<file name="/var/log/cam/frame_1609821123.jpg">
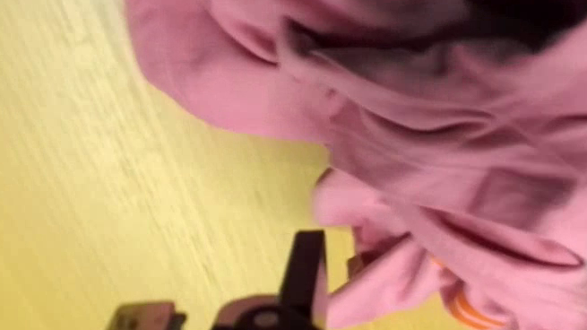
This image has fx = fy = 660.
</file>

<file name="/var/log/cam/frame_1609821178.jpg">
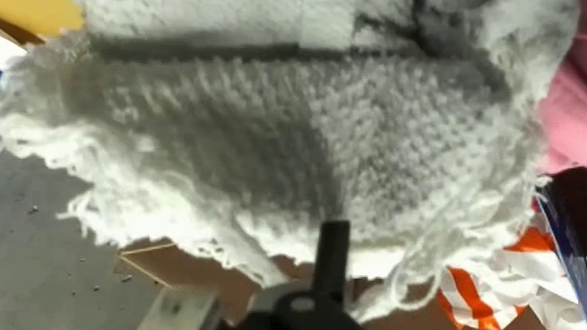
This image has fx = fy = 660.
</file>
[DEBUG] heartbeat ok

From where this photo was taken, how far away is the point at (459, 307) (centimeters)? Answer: That's 60.6 cm.
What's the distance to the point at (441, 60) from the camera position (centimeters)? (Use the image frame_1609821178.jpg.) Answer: 16.4 cm or so.
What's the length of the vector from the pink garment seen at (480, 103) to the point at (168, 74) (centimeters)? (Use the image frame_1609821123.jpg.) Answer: I'd say 14.1 cm.
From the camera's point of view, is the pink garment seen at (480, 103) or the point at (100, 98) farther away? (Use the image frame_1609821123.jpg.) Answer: That's the point at (100, 98).
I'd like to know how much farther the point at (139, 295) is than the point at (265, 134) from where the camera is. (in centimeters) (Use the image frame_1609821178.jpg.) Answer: 58.0 cm, approximately.
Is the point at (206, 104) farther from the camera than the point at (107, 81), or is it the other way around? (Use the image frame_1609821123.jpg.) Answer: That would be the point at (107, 81).
